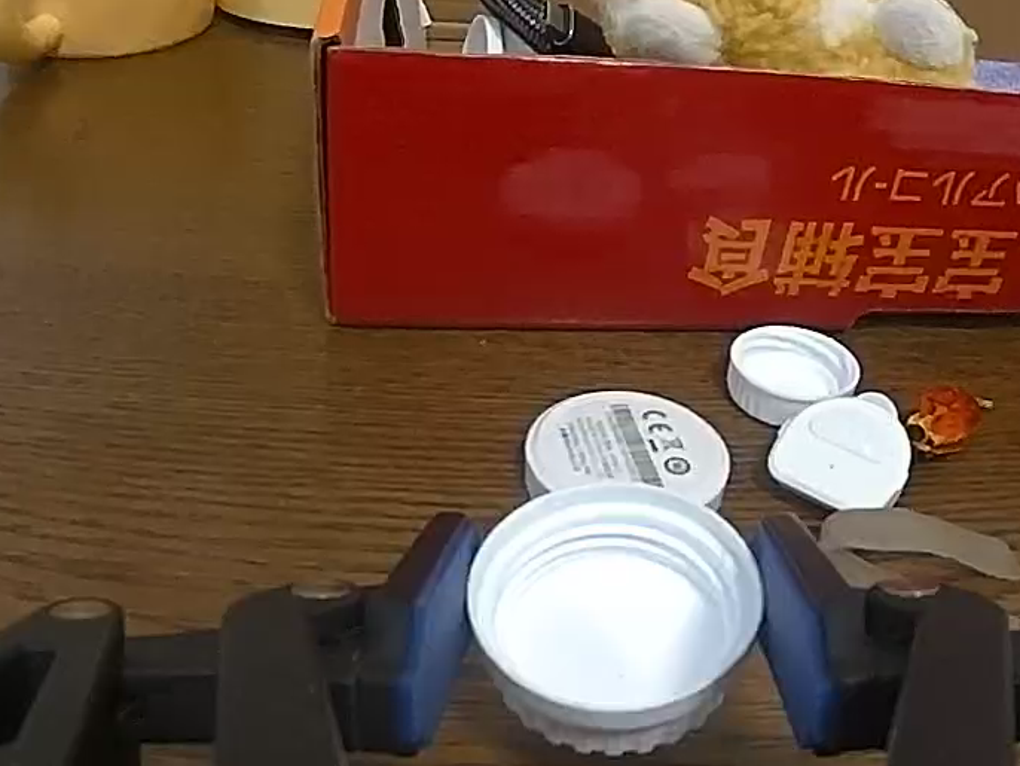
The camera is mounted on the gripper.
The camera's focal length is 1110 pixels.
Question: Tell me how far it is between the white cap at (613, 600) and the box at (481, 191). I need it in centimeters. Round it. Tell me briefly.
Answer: The 3D distance between the white cap at (613, 600) and the box at (481, 191) comes to 12 centimeters.

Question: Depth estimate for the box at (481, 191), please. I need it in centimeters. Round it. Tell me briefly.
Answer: The camera sees the box at (481, 191) at a depth of 25 centimeters.

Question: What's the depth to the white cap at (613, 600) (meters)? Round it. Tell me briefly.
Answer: The white cap at (613, 600) lies at roughly 0.14 meters from the camera.

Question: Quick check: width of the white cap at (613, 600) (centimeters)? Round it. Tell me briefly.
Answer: The width across the white cap at (613, 600) works out to 4 centimeters.

